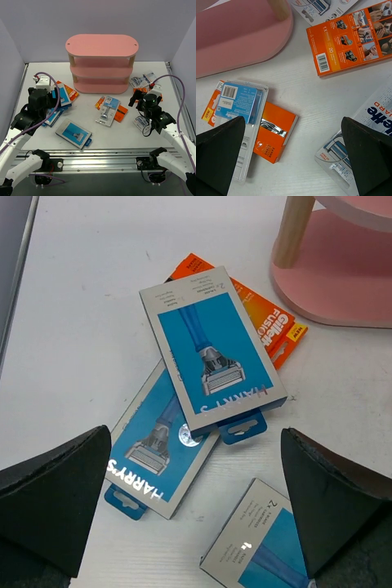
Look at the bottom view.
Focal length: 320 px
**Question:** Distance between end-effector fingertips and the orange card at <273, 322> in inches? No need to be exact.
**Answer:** about 12 inches

